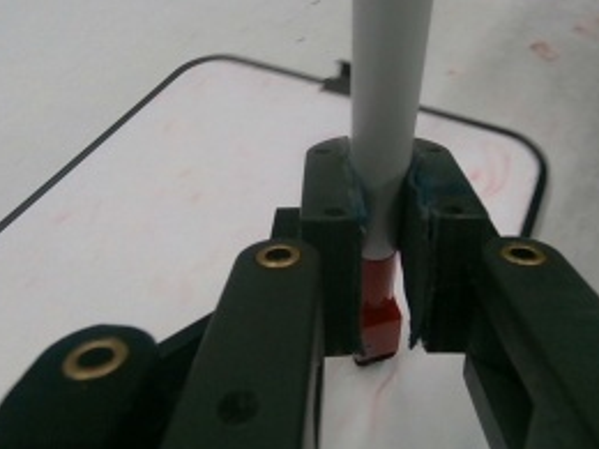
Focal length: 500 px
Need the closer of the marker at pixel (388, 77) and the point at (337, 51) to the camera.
the marker at pixel (388, 77)
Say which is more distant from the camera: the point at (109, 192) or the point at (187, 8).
the point at (187, 8)
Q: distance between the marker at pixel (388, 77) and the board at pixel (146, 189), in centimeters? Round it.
about 12cm
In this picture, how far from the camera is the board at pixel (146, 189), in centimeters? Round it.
about 18cm
